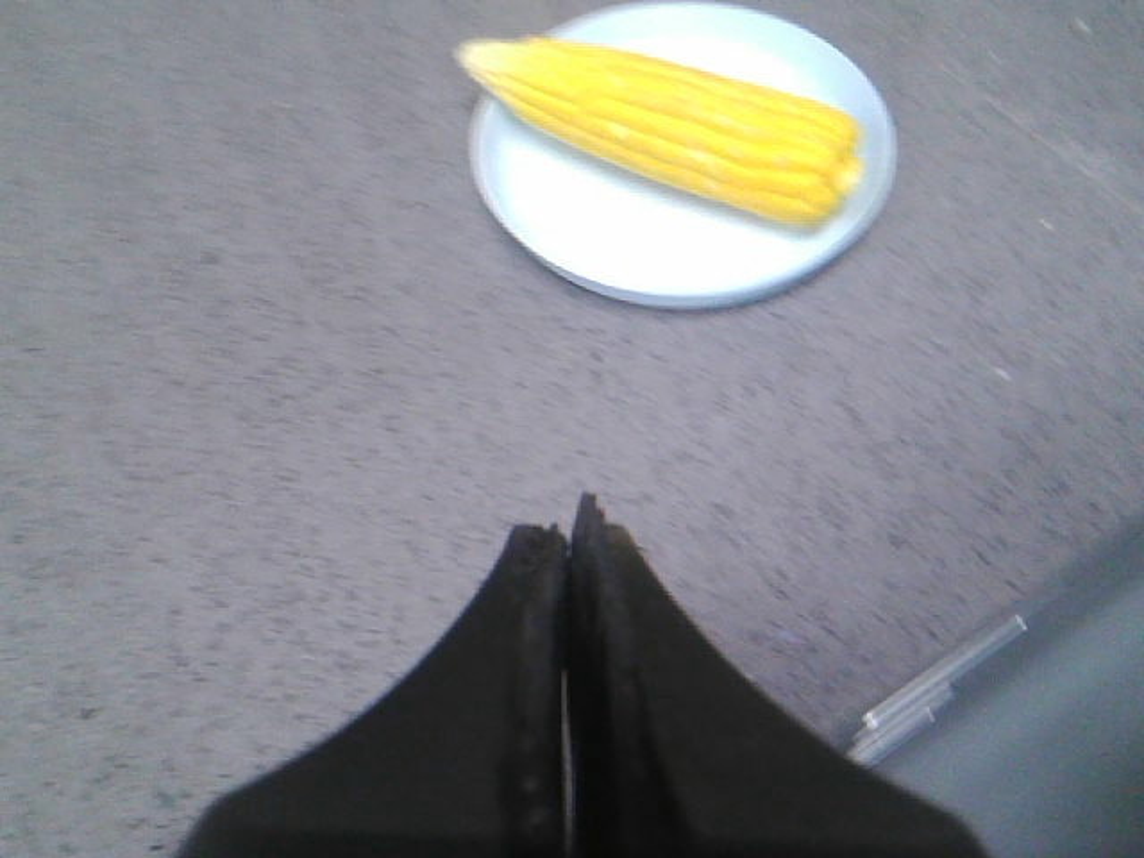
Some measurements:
- What's the real length of the corn seen at column 760, row 151, longest dimension, in inches?
= 7.3
- Determine whether the corn seen at column 760, row 151 is narrower than 1 inch.
= No.
- Can you tell how far the corn seen at column 760, row 151 is from the camera, in inches?
= 13.8
